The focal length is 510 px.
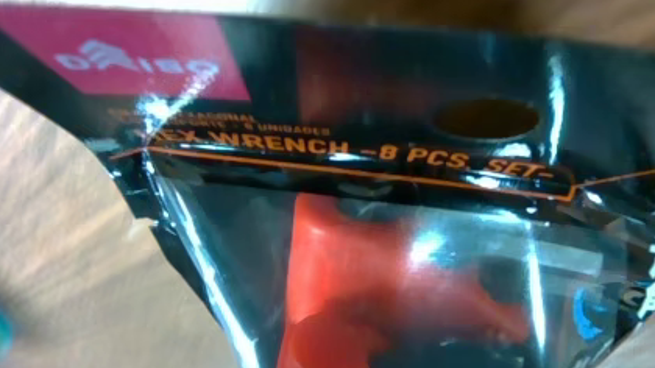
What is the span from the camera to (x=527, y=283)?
7.0 cm

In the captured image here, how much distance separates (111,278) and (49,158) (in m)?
0.041

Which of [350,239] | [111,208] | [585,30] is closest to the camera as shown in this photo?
[585,30]

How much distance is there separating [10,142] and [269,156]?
0.068 m

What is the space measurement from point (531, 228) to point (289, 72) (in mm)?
38

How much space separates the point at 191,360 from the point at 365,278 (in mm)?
103

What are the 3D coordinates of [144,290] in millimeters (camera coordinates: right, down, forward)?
(-46, 27, 133)

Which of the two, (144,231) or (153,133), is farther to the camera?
(144,231)

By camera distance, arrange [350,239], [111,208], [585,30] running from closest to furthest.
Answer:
[585,30]
[350,239]
[111,208]

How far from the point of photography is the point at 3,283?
16.9 centimetres

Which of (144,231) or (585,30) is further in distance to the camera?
(144,231)

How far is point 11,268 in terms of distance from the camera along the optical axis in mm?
158

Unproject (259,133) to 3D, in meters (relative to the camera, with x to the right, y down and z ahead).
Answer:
(-0.009, -0.007, 0.068)

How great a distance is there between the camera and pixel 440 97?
60mm

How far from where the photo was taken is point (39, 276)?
15.4 cm

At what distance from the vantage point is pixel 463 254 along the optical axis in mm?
70

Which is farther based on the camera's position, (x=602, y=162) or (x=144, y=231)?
(x=144, y=231)

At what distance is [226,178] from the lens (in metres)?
0.073

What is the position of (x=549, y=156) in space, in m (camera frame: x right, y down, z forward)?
(0.028, -0.003, 0.061)

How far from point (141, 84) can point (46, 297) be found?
125 millimetres

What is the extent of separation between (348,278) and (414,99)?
2.8 cm

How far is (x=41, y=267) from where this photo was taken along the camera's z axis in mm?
149

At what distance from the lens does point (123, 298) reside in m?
0.143
